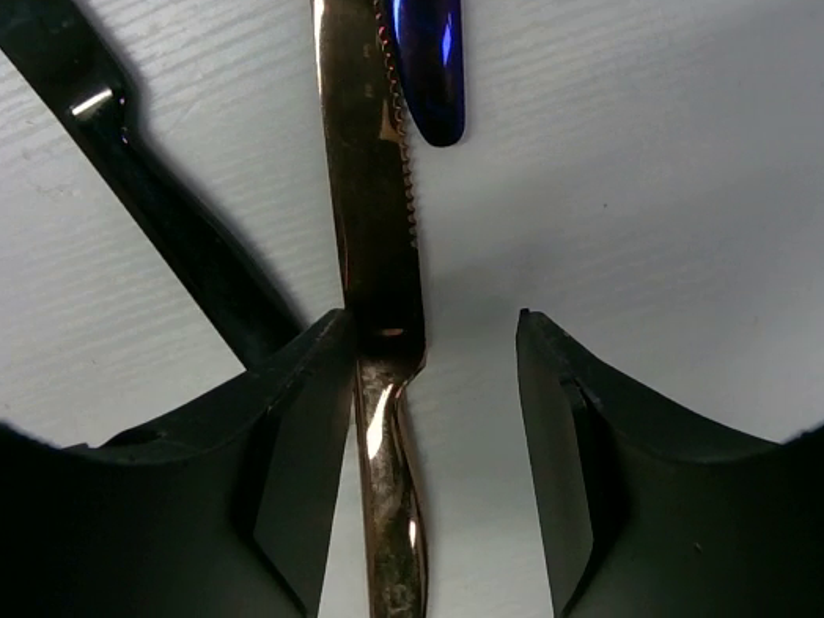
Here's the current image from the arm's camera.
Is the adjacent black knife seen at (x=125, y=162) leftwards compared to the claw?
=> Yes
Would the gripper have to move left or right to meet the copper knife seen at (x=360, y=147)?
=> Left
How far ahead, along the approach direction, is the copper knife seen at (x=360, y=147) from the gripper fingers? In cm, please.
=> 2.6 centimeters
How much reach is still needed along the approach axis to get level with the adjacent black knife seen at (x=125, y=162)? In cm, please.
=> 2.2 centimeters
